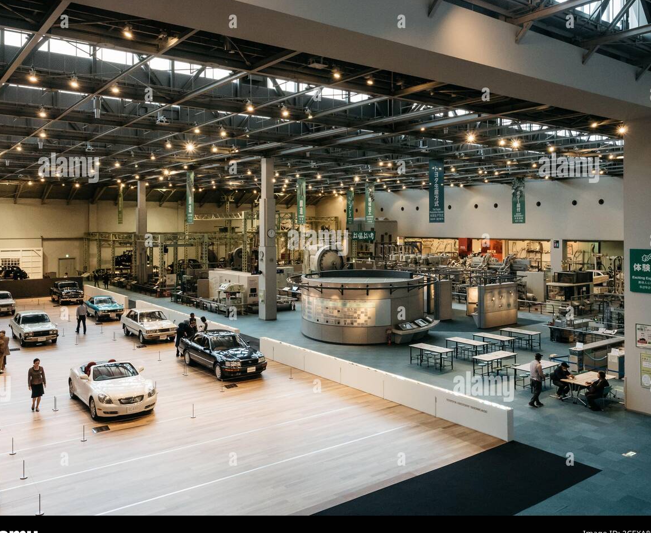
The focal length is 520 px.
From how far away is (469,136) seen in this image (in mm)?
20154

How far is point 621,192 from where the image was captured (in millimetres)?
33412

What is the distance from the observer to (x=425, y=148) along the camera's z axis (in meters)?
24.1

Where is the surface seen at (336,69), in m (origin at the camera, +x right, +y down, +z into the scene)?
(0.25, -4.34, 11.46)

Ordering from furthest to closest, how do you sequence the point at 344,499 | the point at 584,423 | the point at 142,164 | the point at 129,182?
the point at 129,182 → the point at 142,164 → the point at 584,423 → the point at 344,499

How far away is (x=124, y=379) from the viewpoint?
41.6 ft

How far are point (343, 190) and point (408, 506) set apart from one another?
4629 cm

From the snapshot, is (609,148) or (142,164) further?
(142,164)

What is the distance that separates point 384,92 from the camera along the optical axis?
13453 mm

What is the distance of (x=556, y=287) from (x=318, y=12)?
2796 centimetres

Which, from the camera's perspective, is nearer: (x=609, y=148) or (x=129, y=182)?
(x=609, y=148)

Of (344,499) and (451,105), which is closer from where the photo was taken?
(344,499)

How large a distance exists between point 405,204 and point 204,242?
821 inches

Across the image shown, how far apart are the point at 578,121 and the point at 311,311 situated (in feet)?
38.4

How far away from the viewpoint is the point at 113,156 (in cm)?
2629

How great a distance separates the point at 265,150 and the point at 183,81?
402 inches

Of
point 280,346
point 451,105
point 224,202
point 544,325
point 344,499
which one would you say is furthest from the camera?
point 224,202

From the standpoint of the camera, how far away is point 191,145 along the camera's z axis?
22.8 meters

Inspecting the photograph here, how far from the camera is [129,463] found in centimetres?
955

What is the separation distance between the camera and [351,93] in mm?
17055

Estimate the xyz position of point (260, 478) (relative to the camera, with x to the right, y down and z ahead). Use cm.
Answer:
(-111, 362, 885)

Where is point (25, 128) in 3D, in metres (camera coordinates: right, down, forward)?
(-11.18, -5.16, 19.28)

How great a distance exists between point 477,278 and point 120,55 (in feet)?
61.6
